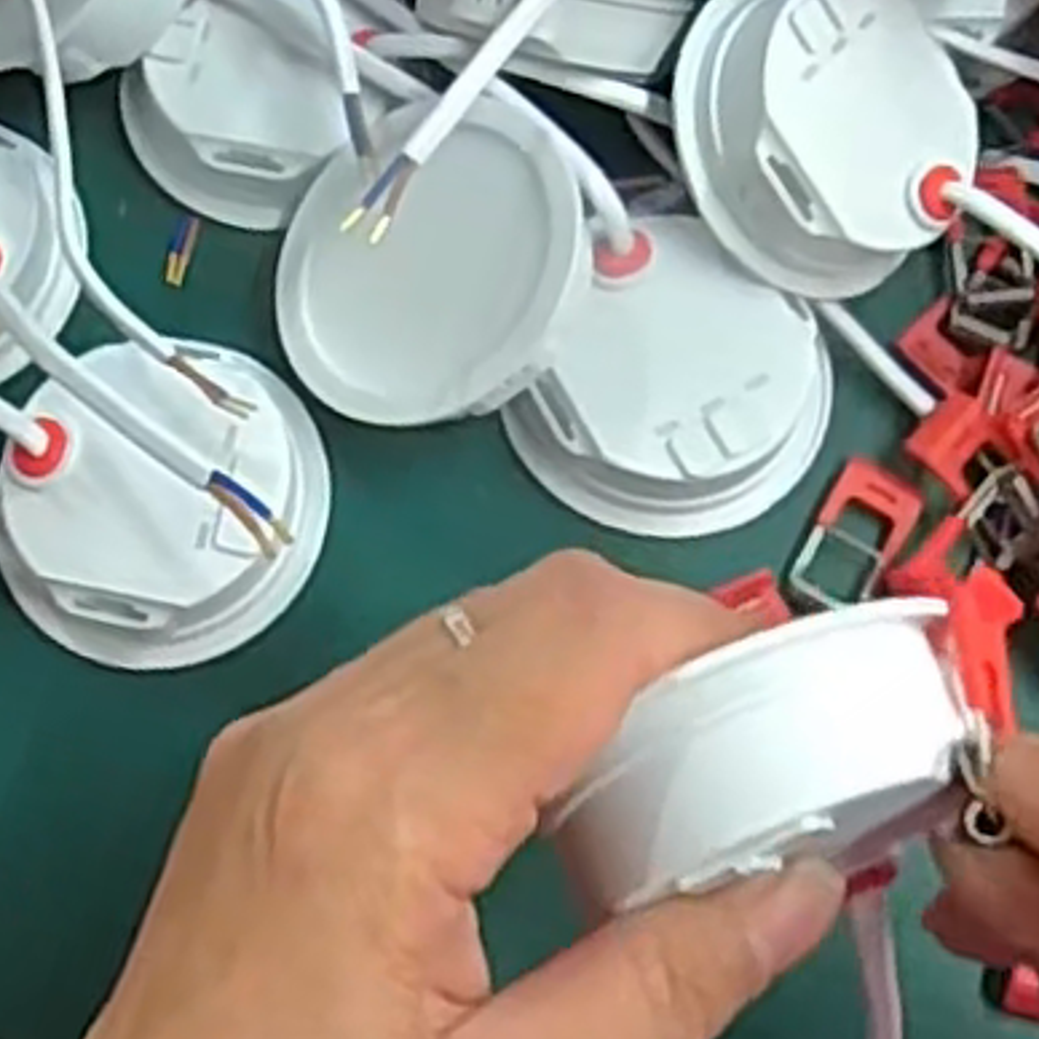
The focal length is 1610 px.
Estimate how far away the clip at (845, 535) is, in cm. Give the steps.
Edge pixels: (882, 467), (804, 611)
Physical size ≈ 3.5 cm
Size in pixels = sqrt((882 - 804)^2 + (611 - 467)^2) = 164 px
Depth = focal length * physical size / size in pixels = 1610 * 3.5 / 164 = 34.4 cm
